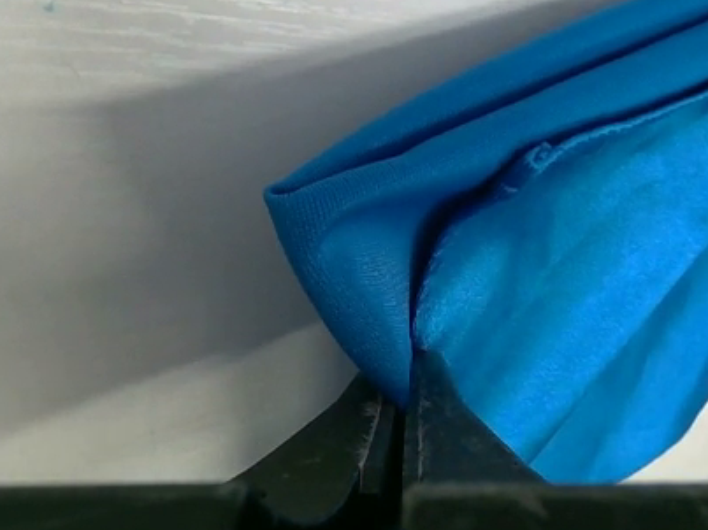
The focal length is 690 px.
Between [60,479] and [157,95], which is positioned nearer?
[157,95]

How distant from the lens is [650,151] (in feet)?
0.600

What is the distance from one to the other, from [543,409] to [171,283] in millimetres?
136

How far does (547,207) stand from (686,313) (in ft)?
0.442

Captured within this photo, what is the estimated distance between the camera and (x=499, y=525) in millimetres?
31

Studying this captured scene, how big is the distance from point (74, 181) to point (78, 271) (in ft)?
0.053

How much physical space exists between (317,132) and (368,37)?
0.062 ft

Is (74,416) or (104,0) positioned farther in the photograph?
(74,416)

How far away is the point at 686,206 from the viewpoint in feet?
0.675

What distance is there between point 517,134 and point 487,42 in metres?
0.020

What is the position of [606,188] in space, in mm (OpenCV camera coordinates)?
(69, -21, 181)

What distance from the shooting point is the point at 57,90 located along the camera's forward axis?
0.331ft

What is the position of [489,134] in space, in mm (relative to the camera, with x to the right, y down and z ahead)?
(28, -27, 139)

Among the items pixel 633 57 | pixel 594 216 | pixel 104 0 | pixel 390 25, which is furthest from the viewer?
pixel 594 216

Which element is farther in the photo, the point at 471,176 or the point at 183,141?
the point at 471,176

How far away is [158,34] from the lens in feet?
0.340

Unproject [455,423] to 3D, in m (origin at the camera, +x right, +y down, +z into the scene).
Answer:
(0.015, 0.023, 0.096)

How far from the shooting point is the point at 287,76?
0.388 feet

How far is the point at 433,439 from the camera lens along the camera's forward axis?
90 millimetres

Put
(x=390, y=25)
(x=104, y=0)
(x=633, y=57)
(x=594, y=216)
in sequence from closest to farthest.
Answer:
(x=104, y=0) < (x=390, y=25) < (x=633, y=57) < (x=594, y=216)

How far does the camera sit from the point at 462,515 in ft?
0.104

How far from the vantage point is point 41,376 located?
0.124 metres
